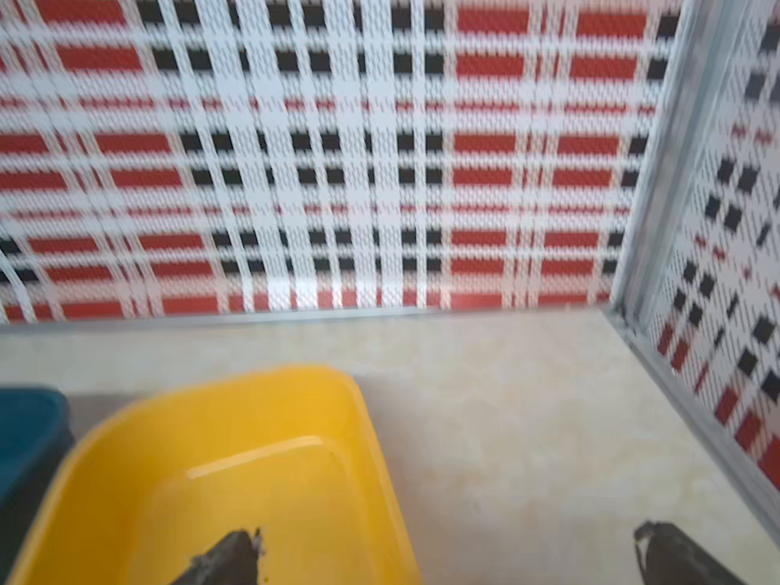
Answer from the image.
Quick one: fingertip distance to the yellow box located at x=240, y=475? 25.6 cm
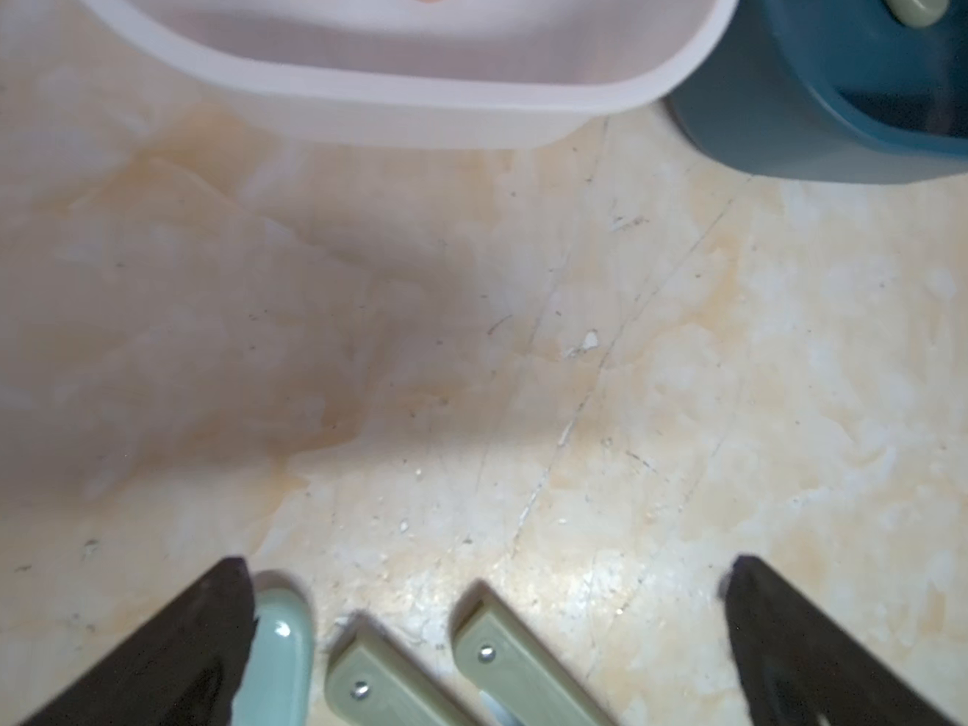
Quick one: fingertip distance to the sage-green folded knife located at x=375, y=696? 9.2 cm
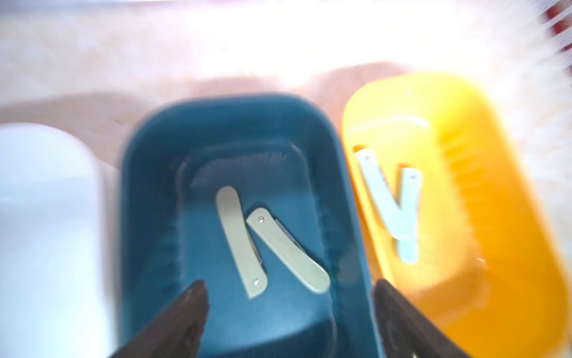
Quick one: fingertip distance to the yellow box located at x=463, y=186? 25.3 cm
